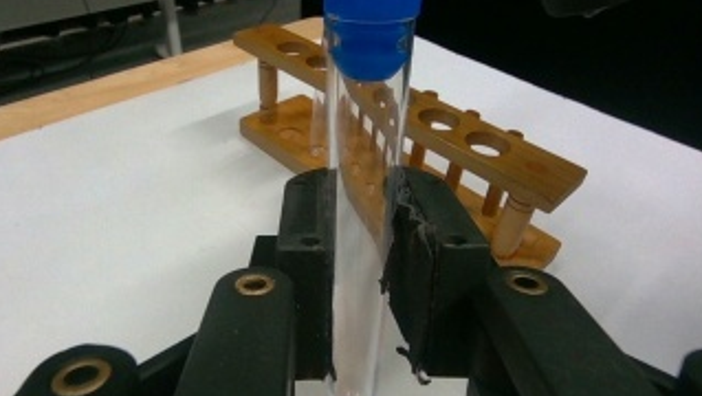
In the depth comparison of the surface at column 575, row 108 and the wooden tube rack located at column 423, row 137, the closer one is the wooden tube rack located at column 423, row 137.
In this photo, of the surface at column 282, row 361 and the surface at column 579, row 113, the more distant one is the surface at column 579, row 113.
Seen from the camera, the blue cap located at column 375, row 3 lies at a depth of 6.0 centimetres.
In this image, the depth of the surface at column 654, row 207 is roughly 35.6 centimetres.
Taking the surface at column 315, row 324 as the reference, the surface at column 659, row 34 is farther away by 72.7 centimetres.
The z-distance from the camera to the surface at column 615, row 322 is 27.5 centimetres.
